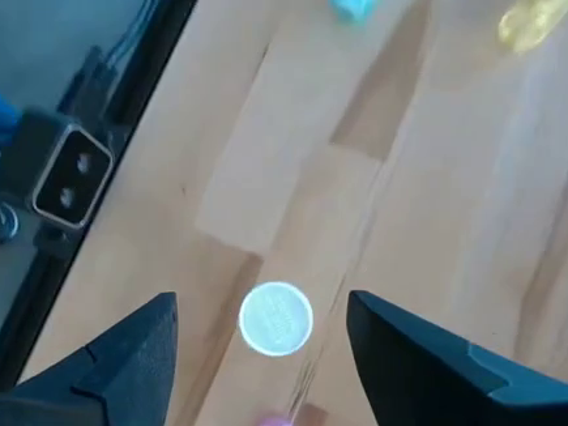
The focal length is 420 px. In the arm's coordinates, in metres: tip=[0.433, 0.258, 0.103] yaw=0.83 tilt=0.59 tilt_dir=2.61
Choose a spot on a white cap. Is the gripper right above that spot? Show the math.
White cap: at (277, 312)
Where the gripper would land: (276, 315)
Offset right in the image ≈ 0.000 m
Offset up in the image ≈ 0.001 m
Image right, in the arm's axes = (cos(yaw), sin(yaw)) = (cos(0.83), sin(0.83)) = (0.675, 0.738)
Image up, in the arm's axes = (-sin(yaw), cos(yaw)) = (-0.738, 0.675)
Move = offset right × image right + offset up × image up = 0.000 × (0.675, 0.738) + 0.001 × (-0.738, 0.675) = (-0.001, 0.001) m
Target = tip + move = (0.433, 0.258) + (-0.001, 0.001) = (0.432, 0.259) m
Distance to move = √((-0.001)² + 0.001²) = 0.001 m
Lined up (within 0.02 m)? 0.001 < 0.02, so yes
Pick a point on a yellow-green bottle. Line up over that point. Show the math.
Yellow-green bottle: at (521, 28)
Where the gripper would land: (276, 315)
Offset right in the image ≈ 0.129 m
Offset up in the image ≈ 0.149 m
Image right, in the arm's axes = (cos(yaw), sin(yaw)) = (cos(0.83), sin(0.83)) = (0.675, 0.738)
Image up, in the arm's axes = (-sin(yaw), cos(yaw)) = (-0.738, 0.675)
Move = offset right × image right + offset up × image up = 0.129 × (0.675, 0.738) + 0.149 × (-0.738, 0.675) = (-0.023, 0.196) m
Target = tip + move = (0.433, 0.258) + (-0.023, 0.196) = (0.410, 0.454) m
Distance to move = √((-0.023)² + 0.196²) = 0.197 m
Lined up already (within 0.02 m)? 0.197 ≥ 0.02, so no
